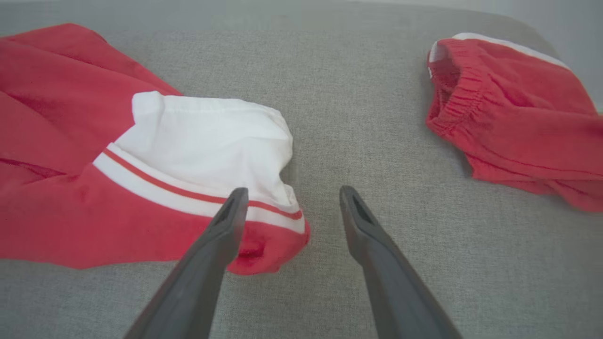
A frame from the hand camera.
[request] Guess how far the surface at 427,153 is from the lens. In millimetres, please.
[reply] 190 millimetres
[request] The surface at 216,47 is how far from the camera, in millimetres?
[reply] 242 millimetres
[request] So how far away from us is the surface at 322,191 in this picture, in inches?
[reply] 6.9 inches
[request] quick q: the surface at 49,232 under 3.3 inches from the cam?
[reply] no
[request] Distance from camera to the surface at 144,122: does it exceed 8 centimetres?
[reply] yes
